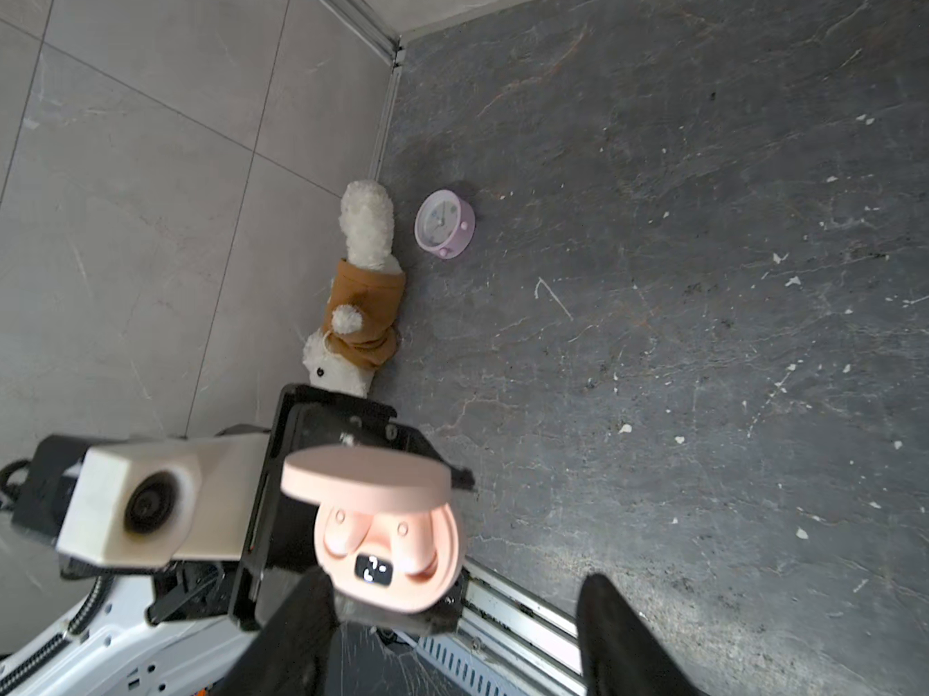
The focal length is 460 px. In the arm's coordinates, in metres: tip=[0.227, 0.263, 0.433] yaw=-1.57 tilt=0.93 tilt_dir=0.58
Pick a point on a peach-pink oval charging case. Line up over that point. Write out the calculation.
Peach-pink oval charging case: pixel (390, 501)
Spot straight below the gripper: (726, 492)
Error right in the image: about -0.038 m
Error up in the image: about 0.014 m
Image right, in the arm's axes = (cos(yaw), sin(yaw)) = (cos(-1.57), sin(-1.57)) = (0.001, -1.000)
Image up, in the arm's axes = (-sin(yaw), cos(yaw)) = (1.000, 0.001)
Move = error right * image right + error up * image up = -0.038 * (0.001, -1.000) + 0.014 * (1.000, 0.001) = (0.014, 0.038) m
Goal = tip + move = (0.227, 0.263) + (0.014, 0.038) = (0.241, 0.301) m
Distance to move = sqrt(0.014^2 + 0.038^2) = 0.040 m
Lined up to begin with (within 0.02 m)? 0.040 >= 0.02, so no
